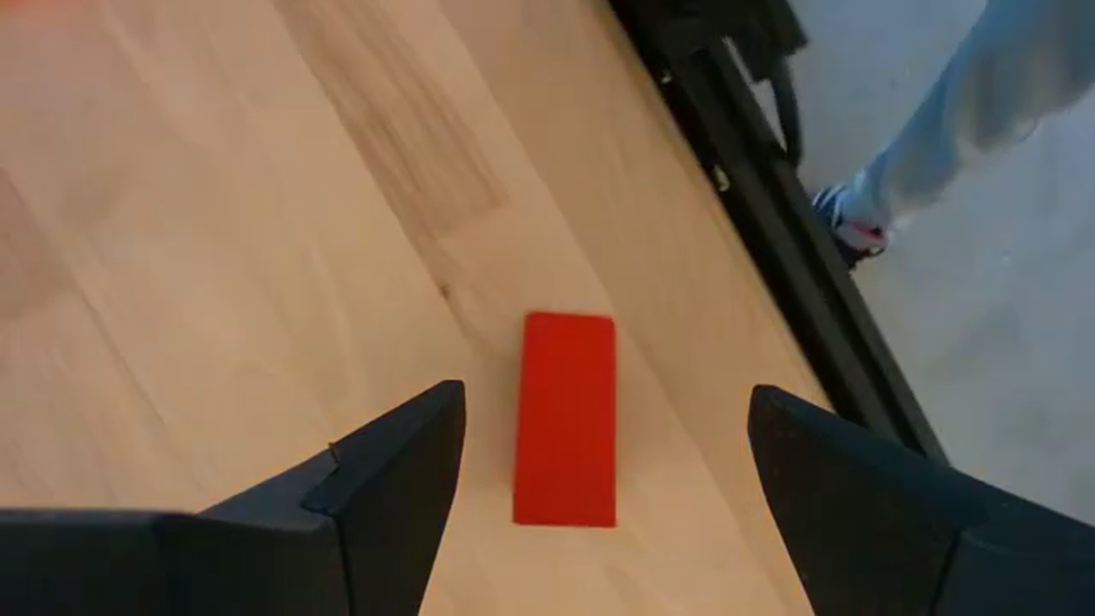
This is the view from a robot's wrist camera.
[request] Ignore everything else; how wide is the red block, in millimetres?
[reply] 31 millimetres
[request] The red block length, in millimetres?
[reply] 67 millimetres
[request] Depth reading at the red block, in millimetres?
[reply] 178 millimetres
